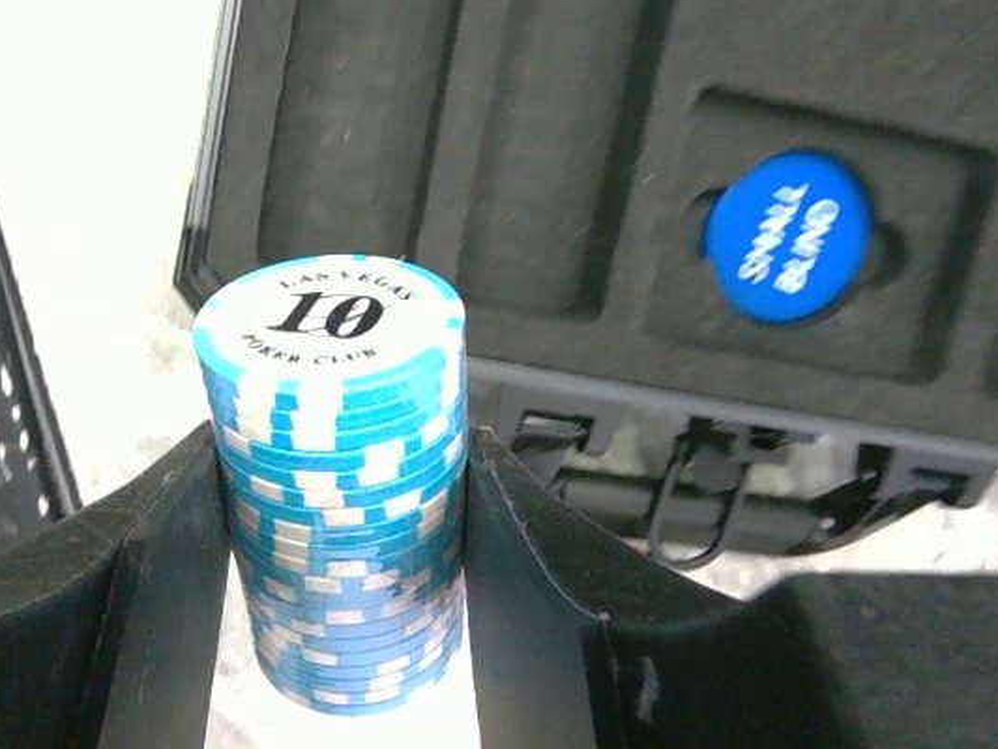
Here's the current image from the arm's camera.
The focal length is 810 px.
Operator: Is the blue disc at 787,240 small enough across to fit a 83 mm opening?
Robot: Yes.
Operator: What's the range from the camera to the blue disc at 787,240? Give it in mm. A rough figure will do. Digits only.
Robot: 234
